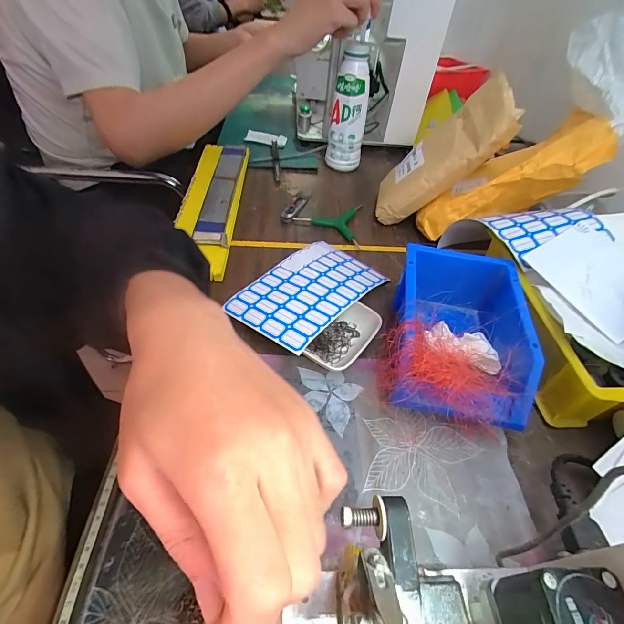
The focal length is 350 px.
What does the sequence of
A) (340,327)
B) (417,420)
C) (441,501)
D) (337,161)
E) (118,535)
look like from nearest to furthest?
(118,535) < (441,501) < (417,420) < (340,327) < (337,161)

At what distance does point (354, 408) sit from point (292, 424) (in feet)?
0.677

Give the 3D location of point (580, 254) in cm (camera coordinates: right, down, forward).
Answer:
(29.5, -6.3, 38.7)

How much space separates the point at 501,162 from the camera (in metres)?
0.605

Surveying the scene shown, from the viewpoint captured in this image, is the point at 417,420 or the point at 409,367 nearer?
the point at 409,367

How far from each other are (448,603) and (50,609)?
36.9 centimetres

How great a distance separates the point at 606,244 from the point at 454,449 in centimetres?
29.2

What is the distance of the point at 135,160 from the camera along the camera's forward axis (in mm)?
611

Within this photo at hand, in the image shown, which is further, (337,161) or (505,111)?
(337,161)

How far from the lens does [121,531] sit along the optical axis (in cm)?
26.7

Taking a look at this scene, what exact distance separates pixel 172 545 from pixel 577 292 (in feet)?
1.356

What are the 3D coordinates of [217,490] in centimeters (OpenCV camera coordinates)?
(-3.0, 5.7, 11.3)

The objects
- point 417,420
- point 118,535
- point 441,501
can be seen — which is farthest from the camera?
point 417,420

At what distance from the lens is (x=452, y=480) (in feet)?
1.037

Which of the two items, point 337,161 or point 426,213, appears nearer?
point 426,213

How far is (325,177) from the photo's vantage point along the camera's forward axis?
0.680m

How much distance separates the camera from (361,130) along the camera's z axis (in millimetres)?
636

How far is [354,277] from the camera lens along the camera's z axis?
45.2 centimetres

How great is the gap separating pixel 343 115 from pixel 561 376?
0.531 meters

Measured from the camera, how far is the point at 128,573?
0.821 feet

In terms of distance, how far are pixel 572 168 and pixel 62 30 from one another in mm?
717

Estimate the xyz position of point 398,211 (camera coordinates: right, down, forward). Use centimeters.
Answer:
(13.2, -15.4, 54.0)

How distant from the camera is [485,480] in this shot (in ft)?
1.039
